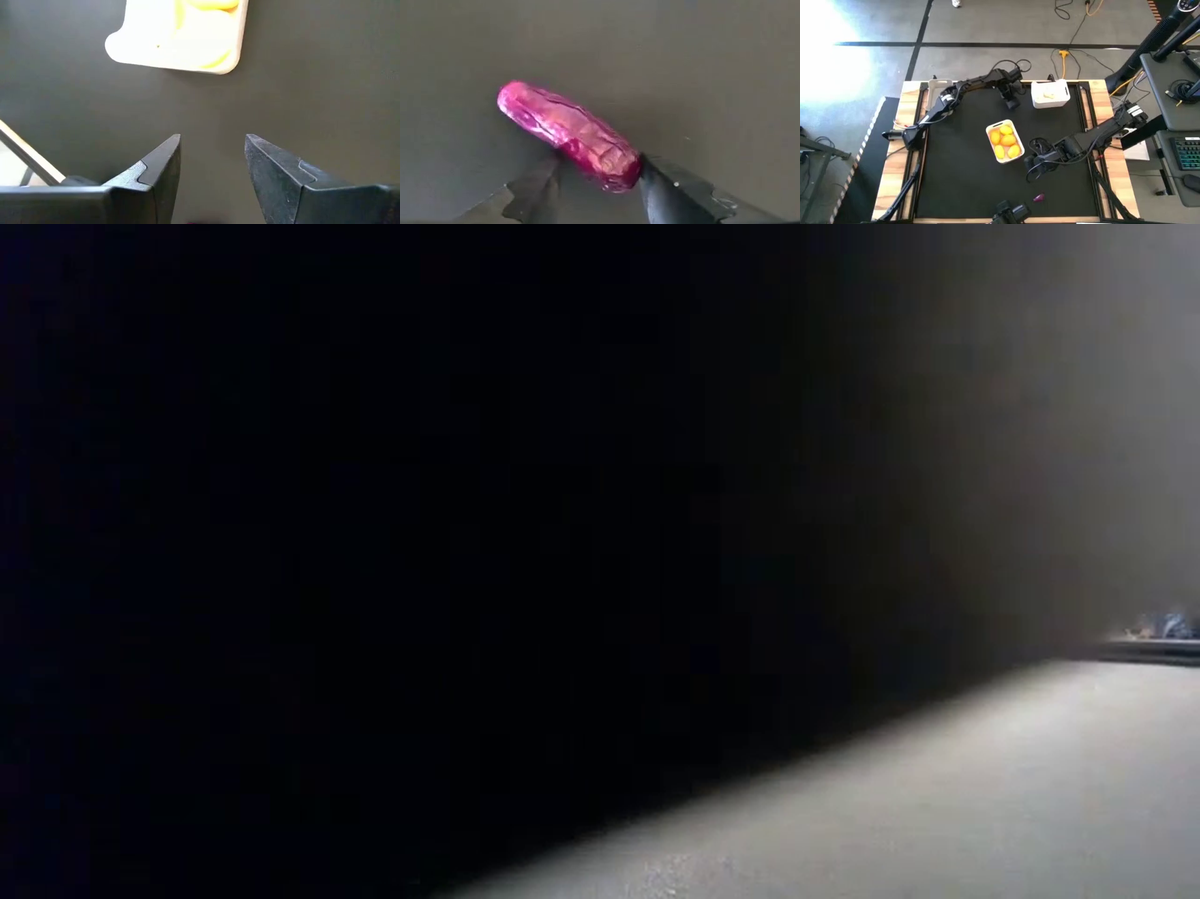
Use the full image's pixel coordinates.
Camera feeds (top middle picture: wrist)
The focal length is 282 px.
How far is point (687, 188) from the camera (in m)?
0.072
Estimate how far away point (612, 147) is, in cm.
9.6
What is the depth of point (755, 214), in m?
0.060
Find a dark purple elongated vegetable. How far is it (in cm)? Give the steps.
Position in the image: (565, 128)
Edge pixels: (508, 83), (637, 181)
Apparent size = sqrt((637 - 508)^2 + (181 - 83)^2) = 162 px
Real size ≈ 5.7 cm
Distance = focal length * real size / apparent size = 282 * 5.7 / 162 = 9.9 cm
